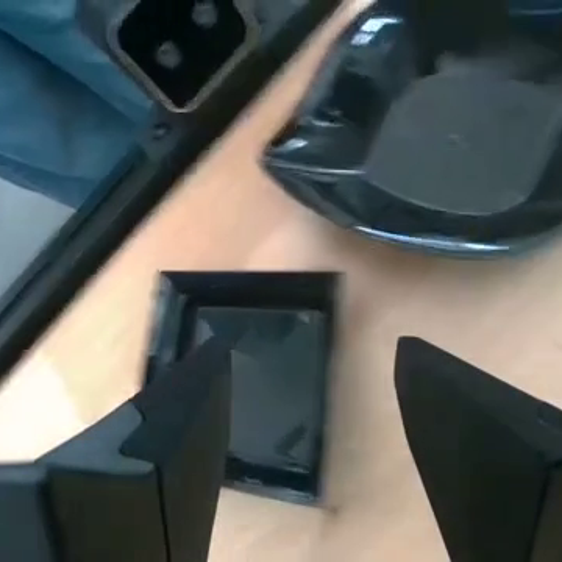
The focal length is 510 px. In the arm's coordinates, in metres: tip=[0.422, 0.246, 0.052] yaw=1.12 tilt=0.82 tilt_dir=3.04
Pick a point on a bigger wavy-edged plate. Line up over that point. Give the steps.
Bigger wavy-edged plate: at (494, 133)
Spot straight below the gripper: (347, 401)
Gap right in the picture ~ 0.050 m
Gap up in the picture ~ 0.070 m
Picture right, in the arm's axes = (cos(yaw), sin(yaw)) = (cos(1.12), sin(1.12)) = (0.436, 0.900)
Picture up, in the arm's axes = (-sin(yaw), cos(yaw)) = (-0.900, 0.436)
Move = gap right * picture right + gap up * picture up = 0.050 * (0.436, 0.900) + 0.070 * (-0.900, 0.436) = (-0.041, 0.076) m
New position = tip + move = (0.422, 0.246) + (-0.041, 0.076) = (0.381, 0.322) m
Length of the move = sqrt((-0.041)**2 + 0.076**2) = 0.086 m
Lined up to begin with (within 0.02 m)? 0.086 >= 0.02, so no
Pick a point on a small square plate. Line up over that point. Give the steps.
Small square plate: at (258, 375)
Spot straight below the gripper: (347, 401)
Gap right in the picture ~ -0.028 m
Gap up in the picture ~ 0.009 m
Picture right, in the arm's axes = (cos(yaw), sin(yaw)) = (cos(1.12), sin(1.12)) = (0.436, 0.900)
Picture up, in the arm's axes = (-sin(yaw), cos(yaw)) = (-0.900, 0.436)
Move = gap right * picture right + gap up * picture up = -0.028 * (0.436, 0.900) + 0.009 * (-0.900, 0.436) = (-0.020, -0.021) m
New position = tip + move = (0.422, 0.246) + (-0.020, -0.021) = (0.402, 0.225) m
Length of the move = sqrt((-0.020)**2 + (-0.021)**2) = 0.029 m
Lined up to begin with (within 0.02 m)? 0.029 >= 0.02, so no
